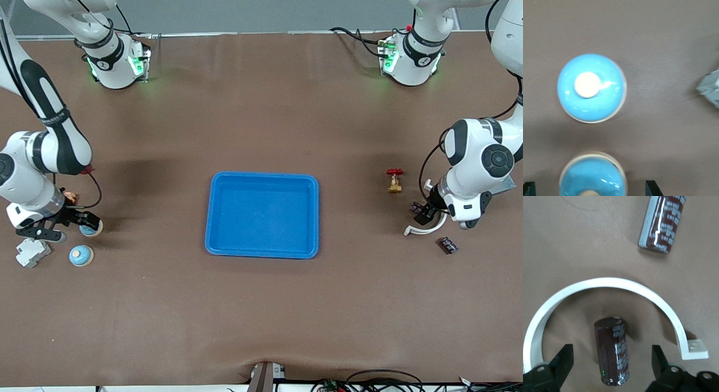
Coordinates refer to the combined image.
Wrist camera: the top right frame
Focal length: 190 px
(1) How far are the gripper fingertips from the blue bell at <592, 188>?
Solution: 13 millimetres
